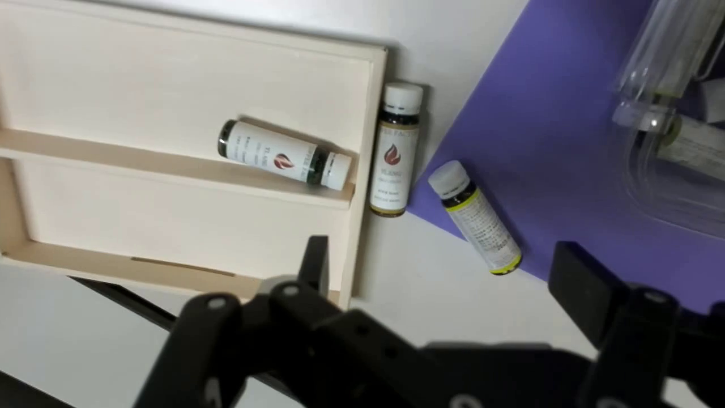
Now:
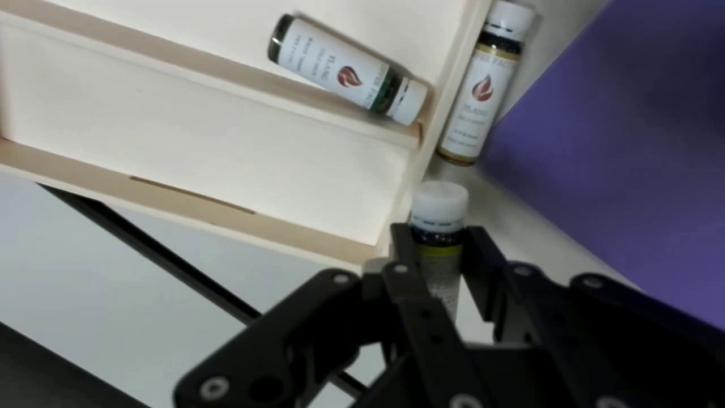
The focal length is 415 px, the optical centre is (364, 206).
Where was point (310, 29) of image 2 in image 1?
[249, 128]
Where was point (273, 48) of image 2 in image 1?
[221, 147]
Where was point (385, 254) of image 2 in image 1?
[346, 298]
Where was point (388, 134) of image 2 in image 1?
[323, 200]
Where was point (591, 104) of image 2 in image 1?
[493, 151]
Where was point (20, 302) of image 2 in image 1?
[58, 374]
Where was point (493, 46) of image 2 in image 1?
[393, 122]
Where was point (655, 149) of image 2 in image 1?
[560, 180]
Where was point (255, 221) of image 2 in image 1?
[235, 282]
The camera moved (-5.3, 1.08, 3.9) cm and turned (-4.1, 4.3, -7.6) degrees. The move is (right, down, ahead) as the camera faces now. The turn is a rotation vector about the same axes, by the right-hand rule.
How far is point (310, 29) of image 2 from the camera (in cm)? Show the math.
Match in image 1: (249, 128)
Lens distortion: small
With the camera's turn undone = (249, 128) rotated by (4.1, -4.3, 7.6) degrees = (226, 77)
Parallax in x = 226 - 310 = -84 px
Pixels from centre = 226 - 364 = -138 px
Depth = (focal length * move right - pixels from centre * move ahead) / parallax = (415 * (-5.3) - (-138) * 3.9) / (-84) = (-2199.5 - (-538.2)) / (-84) = -1661.3 / (-84) = 19.8 cm
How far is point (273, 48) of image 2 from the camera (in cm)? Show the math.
Match in image 1: (221, 147)
Lens distortion: small
With the camera's turn undone = (221, 147) rotated by (4.1, -4.3, 7.6) degrees = (194, 93)
Parallax in x = 194 - 273 = -79 px
Pixels from centre = 194 - 364 = -170 px
Depth = (focal length * move right - pixels from centre * move ahead) / parallax = (415 * (-5.3) - (-170) * 3.9) / (-79) = (-2199.5 - (-663)) / (-79) = -1536.5 / (-79) = 19.4 cm
